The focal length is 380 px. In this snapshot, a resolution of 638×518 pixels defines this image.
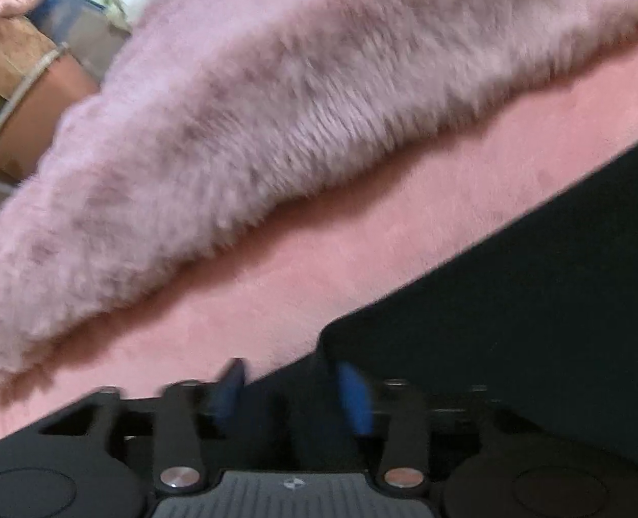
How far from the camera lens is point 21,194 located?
24.5cm

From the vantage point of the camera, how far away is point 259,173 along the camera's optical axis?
20.1 cm

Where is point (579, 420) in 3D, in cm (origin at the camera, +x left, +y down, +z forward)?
(-9.5, 5.6, 10.4)

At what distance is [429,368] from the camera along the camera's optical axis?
0.142 metres

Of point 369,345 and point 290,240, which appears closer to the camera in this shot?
point 369,345

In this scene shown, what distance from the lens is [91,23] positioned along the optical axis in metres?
1.318

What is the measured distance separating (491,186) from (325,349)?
0.390ft

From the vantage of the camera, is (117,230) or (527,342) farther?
(117,230)

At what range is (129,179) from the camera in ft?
0.654

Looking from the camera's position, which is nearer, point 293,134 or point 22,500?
point 22,500

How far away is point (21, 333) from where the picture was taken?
0.778 feet

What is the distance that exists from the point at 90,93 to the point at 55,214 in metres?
1.569

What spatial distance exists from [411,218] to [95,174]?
18.7 cm

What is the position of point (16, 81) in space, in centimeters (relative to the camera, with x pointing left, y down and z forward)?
(117.1, -72.8, 101.6)

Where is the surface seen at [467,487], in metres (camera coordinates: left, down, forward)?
(-0.027, 0.040, 0.054)

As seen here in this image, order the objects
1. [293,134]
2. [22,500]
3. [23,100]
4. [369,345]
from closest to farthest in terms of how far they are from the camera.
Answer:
[22,500] < [369,345] < [293,134] < [23,100]

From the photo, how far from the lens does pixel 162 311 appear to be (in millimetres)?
235

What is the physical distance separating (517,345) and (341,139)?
0.134 m

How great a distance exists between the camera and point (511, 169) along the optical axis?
0.180 meters

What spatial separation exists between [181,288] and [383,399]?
0.580 feet

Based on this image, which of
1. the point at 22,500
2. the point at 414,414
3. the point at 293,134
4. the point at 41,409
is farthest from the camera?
the point at 41,409

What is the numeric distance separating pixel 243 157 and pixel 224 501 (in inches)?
6.89

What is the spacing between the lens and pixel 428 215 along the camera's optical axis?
0.191 meters
